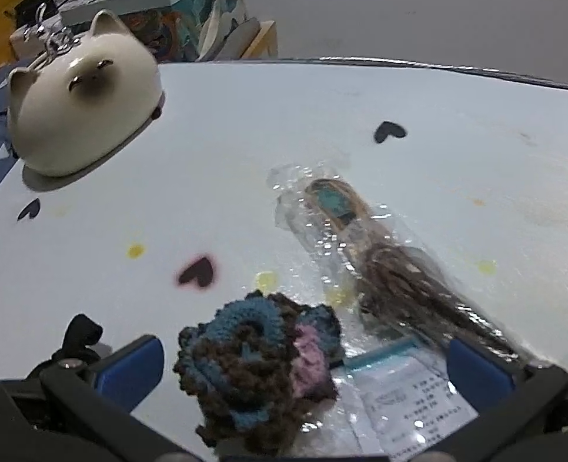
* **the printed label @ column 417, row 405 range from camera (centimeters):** 21.7
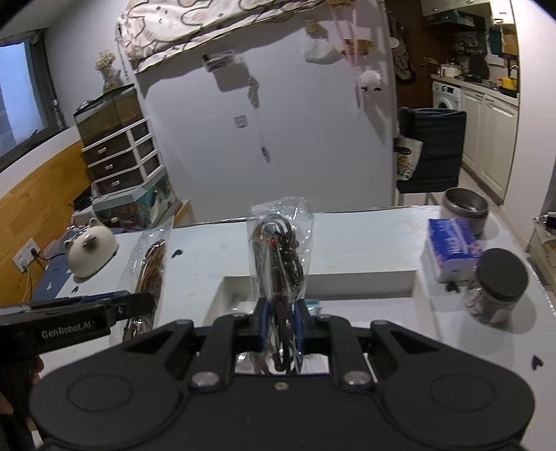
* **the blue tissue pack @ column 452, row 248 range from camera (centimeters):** 36.3
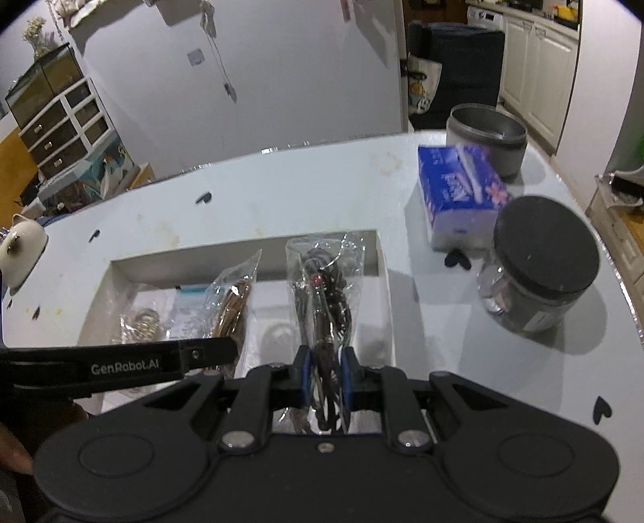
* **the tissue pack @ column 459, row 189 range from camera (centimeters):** 25.1
